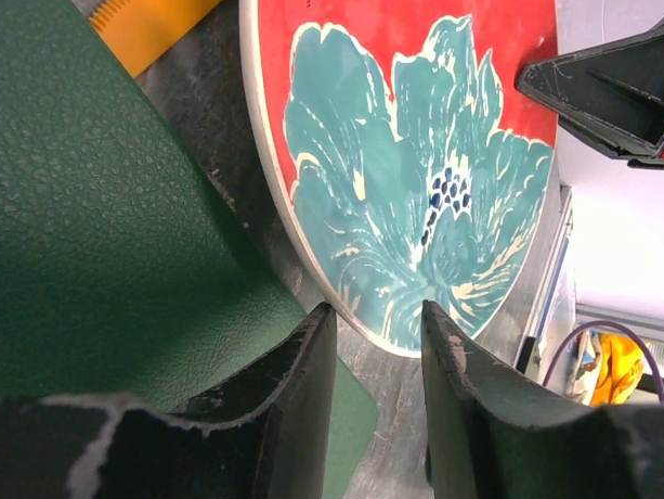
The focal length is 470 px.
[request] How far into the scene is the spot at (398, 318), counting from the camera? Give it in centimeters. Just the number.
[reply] 17.5
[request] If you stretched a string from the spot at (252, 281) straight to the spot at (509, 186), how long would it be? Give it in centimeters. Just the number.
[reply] 17.5
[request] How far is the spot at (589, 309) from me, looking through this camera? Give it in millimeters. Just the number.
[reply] 741
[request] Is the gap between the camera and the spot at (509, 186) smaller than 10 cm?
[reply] no
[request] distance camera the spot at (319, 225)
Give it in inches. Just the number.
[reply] 5.6
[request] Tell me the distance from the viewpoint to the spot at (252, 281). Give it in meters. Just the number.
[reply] 0.148
